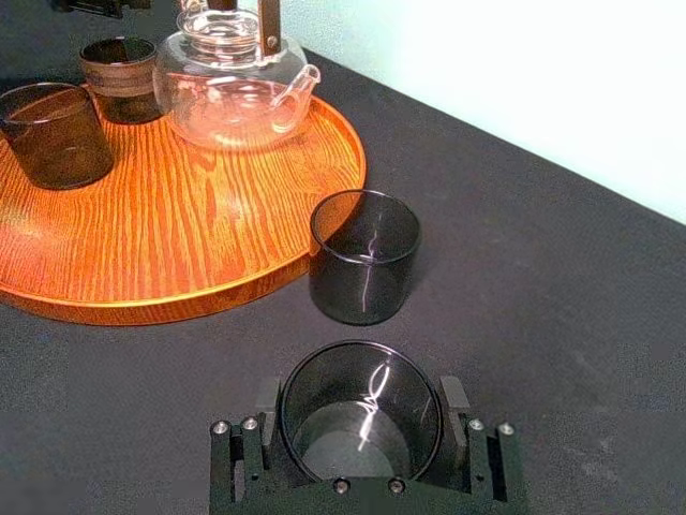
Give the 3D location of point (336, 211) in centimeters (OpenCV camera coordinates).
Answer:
(-0.6, -3.3, 26.9)

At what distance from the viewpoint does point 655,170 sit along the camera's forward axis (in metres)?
0.364

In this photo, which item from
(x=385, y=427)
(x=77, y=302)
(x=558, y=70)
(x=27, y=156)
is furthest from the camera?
(x=558, y=70)

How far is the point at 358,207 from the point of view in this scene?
0.274m

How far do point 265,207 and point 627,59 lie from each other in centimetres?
31.8

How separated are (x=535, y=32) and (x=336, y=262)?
1.026 feet

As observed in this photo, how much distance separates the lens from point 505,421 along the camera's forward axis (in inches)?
8.85

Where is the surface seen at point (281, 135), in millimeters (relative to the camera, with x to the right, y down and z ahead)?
(-57, -114, 377)

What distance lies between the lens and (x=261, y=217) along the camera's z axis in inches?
12.75

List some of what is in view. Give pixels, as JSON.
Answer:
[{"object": "glass", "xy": [361, 422]}]

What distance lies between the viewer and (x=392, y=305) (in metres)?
0.259

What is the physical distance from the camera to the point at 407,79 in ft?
1.639

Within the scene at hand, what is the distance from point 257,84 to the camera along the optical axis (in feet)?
1.130

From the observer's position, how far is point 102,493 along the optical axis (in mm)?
189

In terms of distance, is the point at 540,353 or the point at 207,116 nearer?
the point at 540,353

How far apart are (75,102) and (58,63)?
0.766 feet

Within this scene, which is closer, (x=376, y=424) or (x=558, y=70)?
(x=376, y=424)

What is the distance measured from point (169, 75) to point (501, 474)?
372 millimetres
